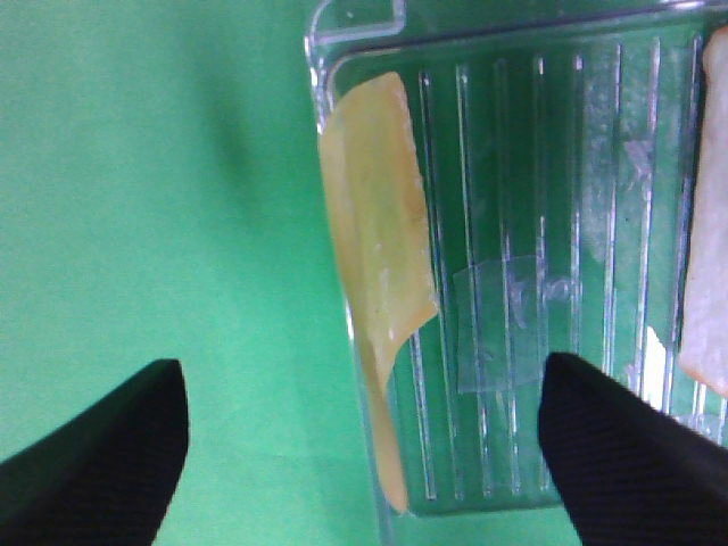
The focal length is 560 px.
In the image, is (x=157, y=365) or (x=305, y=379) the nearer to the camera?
(x=157, y=365)

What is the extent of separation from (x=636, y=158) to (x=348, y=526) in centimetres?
17.5

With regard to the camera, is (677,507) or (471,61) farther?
(471,61)

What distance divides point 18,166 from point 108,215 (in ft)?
0.098

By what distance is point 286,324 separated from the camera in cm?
19.7

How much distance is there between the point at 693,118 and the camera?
0.170 m

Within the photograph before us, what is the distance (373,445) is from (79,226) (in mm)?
130

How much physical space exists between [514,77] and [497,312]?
0.077m

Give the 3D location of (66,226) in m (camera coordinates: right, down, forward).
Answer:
(-0.096, -0.007, 0.184)

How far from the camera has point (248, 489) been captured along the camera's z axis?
0.730ft

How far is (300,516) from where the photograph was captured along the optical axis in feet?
0.745

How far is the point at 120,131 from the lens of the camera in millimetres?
174

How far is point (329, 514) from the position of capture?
0.227m

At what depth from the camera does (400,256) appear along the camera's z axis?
0.172 meters

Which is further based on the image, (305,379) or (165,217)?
(305,379)

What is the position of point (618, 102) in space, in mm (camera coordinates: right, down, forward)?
(77, -43, 169)

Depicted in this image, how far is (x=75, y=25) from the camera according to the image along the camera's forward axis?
16.3 centimetres
